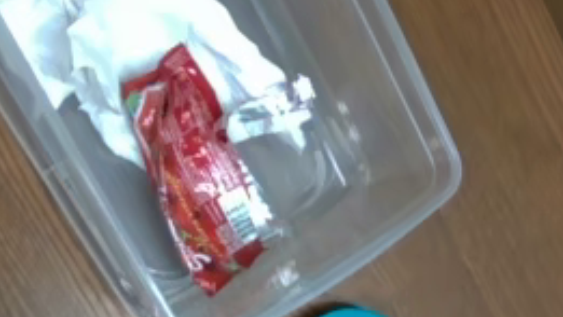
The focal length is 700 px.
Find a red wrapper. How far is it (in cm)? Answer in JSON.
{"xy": [216, 212], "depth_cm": 39.7}
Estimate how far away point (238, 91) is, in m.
0.395
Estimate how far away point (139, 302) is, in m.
0.428
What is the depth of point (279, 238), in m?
0.446
